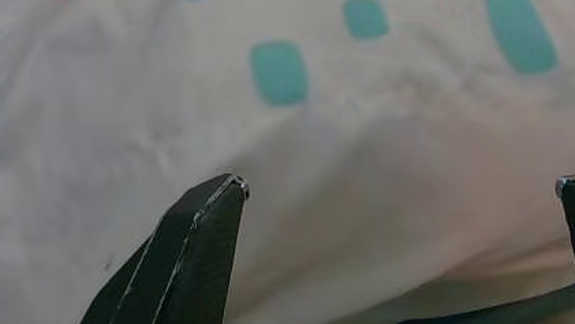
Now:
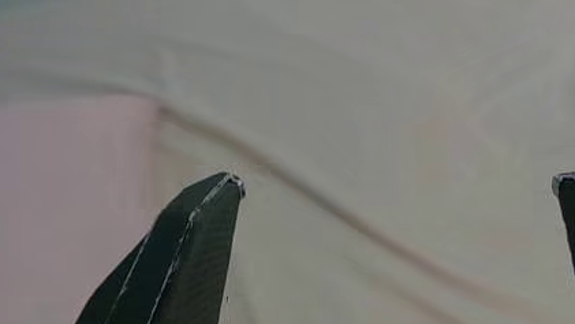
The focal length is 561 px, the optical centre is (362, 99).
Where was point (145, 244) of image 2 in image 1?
on the gripper
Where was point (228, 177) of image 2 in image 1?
on the gripper
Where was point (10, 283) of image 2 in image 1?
out of view
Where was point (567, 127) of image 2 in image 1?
out of view
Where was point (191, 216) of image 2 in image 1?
on the gripper
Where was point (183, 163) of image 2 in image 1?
out of view
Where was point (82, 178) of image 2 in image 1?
out of view
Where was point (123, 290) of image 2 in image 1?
on the gripper
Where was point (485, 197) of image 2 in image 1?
out of view
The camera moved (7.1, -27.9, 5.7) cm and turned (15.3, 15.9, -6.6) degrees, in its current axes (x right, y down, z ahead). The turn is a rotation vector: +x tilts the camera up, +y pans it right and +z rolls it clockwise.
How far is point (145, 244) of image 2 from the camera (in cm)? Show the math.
Match in image 1: it moves with the camera, so can't triangulate
Estimated depth ≈ 8.4 cm
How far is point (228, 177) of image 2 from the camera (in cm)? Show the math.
Match in image 1: it moves with the camera, so can't triangulate
Estimated depth ≈ 10.8 cm
